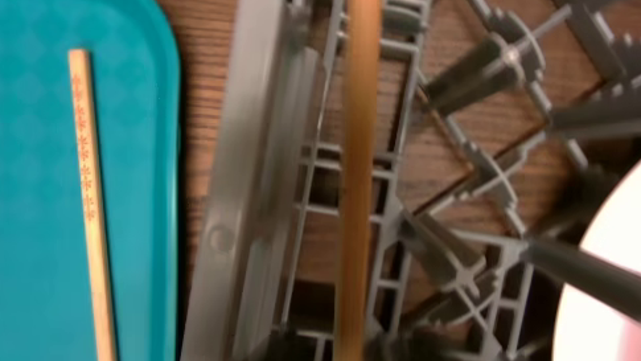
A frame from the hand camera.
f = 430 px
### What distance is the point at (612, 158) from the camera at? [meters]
Roughly 0.174 meters

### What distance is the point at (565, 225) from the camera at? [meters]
Roughly 0.166 meters

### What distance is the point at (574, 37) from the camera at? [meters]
Roughly 0.176 meters

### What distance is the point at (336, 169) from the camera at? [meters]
Roughly 0.178 meters

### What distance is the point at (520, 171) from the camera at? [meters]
Roughly 0.176 meters

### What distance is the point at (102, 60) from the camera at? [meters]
Roughly 0.190 meters

